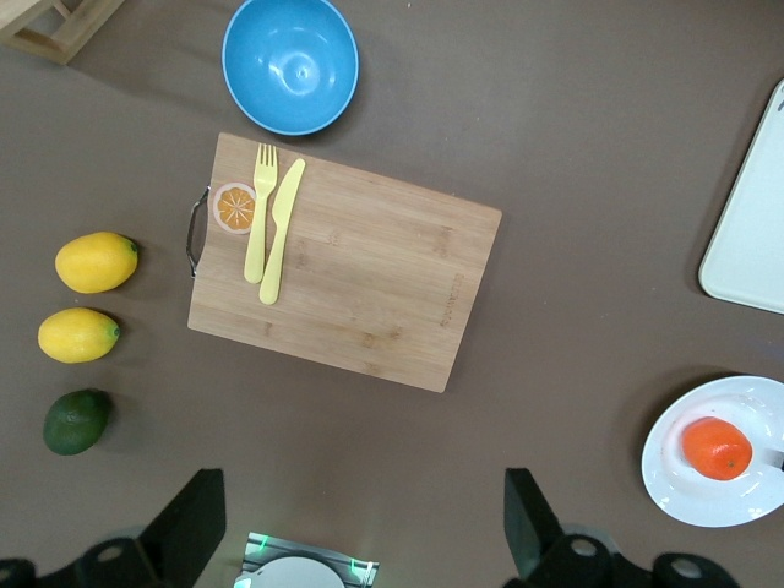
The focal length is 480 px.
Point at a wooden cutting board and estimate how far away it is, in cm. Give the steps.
Pixel: (385, 260)
Endpoints: (207, 231), (473, 302)
Size in the image = sqrt((473 - 207)^2 + (302 - 231)^2) = 275 px
Actual size ≈ 32.5 cm
Distance from the camera = focal length * actual size / size in the image = 480 * 32.5 / 275 = 56.7 cm
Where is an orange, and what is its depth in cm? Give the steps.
Pixel: (717, 450)
Endpoints: (695, 468), (736, 428)
Size in the image = sqrt((736 - 695)^2 + (468 - 428)^2) = 57 px
Actual size ≈ 7.1 cm
Distance from the camera = focal length * actual size / size in the image = 480 * 7.1 / 57 = 59.8 cm
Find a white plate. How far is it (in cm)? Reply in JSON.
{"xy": [747, 401], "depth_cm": 61.3}
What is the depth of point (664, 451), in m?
0.628
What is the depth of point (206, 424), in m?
0.627
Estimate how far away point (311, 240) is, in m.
0.552
